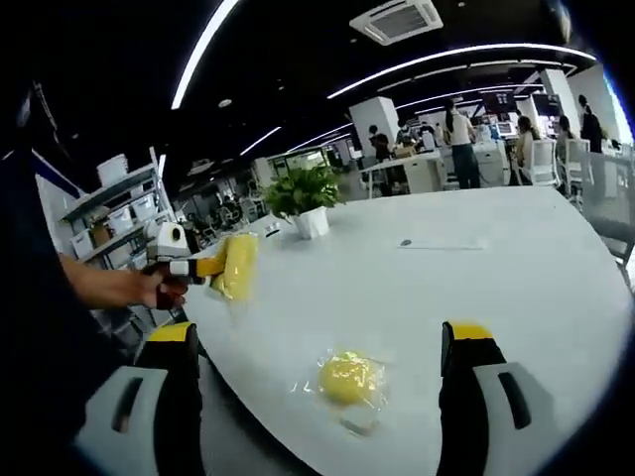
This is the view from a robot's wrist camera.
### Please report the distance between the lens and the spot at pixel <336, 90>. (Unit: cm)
Roughly 354.8 cm.

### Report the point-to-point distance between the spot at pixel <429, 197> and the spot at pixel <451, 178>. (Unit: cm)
Roughly 231.2 cm.

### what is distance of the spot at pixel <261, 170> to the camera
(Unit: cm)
Roughly 550.7 cm.

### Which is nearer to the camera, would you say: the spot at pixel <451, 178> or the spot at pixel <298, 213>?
The spot at pixel <298, 213>.

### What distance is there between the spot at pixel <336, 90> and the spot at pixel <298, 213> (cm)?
Roughly 394.1 cm.

